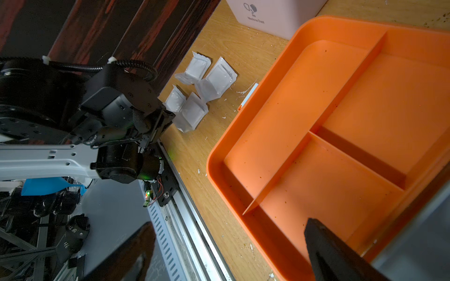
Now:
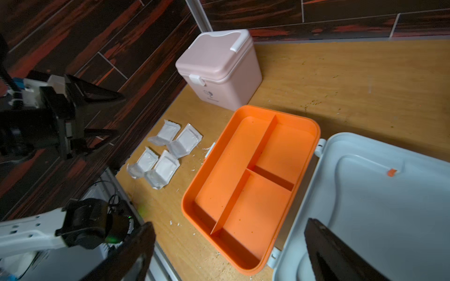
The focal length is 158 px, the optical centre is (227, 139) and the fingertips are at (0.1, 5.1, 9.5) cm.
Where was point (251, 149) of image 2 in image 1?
[321, 99]
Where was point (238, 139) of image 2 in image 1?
[296, 81]
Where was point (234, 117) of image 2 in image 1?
[293, 42]
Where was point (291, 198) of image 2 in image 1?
[403, 203]
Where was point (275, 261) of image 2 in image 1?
out of view
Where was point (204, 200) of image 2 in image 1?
[237, 163]
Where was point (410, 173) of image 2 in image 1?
out of view
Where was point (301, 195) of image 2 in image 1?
[424, 199]
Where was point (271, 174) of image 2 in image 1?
[354, 147]
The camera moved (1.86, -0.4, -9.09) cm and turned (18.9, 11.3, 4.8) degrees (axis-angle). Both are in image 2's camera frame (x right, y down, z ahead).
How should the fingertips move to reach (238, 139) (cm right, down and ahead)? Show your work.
Same point in image 1: (296, 81)
Lens distortion: small
Corrected for the turn = (296, 81) rotated by (-18.9, -11.3, -4.8) degrees = (256, 134)
Shift in x = 256 - 238 = 18 px
Pixels from centre = 256 - 227 = 29 px
Depth = (focal length × move right - pixels from centre × move ahead) / shift = (158 × 1.86 - 29 × (-9.09)) / 18 = (293.88 - (-263.61)) / 18 = 557.49 / 18 = 31.0 cm
Right of the camera = (x - centre x) × depth / focal length = (238 - 227) × 31.0 / 158 = 2.2 cm
Down from the camera = (y - centre y) × depth / focal length = (139 - 139) × 31.0 / 158 = 0.0 cm
Offset = (right, down, depth) - fingertips = (2.2, 0.0, 31.0) - (0.1, 5.1, 9.5) = (2.1, -5.1, 21.5) cm
Between the fingers? no
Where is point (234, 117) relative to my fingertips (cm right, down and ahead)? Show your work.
Same point in image 1: (293, 42)
Lens distortion: small, but non-square pixels can throw off triangulation
Estimated depth ≈ 31.5 cm
Right of the camera ≈ 1.3 cm
Down from the camera ≈ -4.1 cm
Offset = (right, down, depth) - fingertips = (1.3, -4.1, 31.5) - (0.1, 5.1, 9.5) = (1.2, -9.2, 22.0) cm
Between the fingers? no
